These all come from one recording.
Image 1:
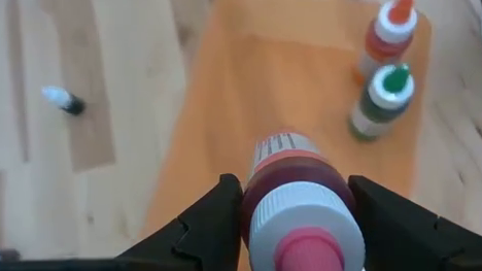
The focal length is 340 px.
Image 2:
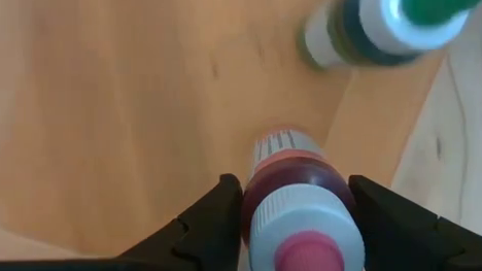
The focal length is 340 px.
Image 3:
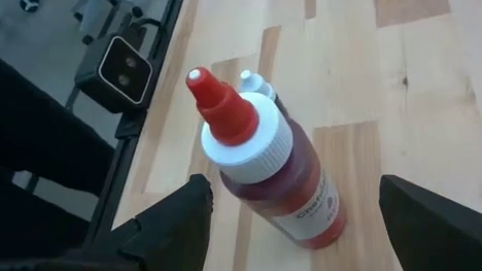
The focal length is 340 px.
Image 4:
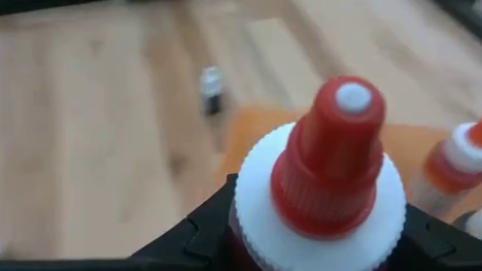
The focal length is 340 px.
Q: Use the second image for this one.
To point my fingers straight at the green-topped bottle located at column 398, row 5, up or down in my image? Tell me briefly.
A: Should be up.
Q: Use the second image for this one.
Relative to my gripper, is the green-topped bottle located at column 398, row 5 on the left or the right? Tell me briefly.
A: Right, no doubt.
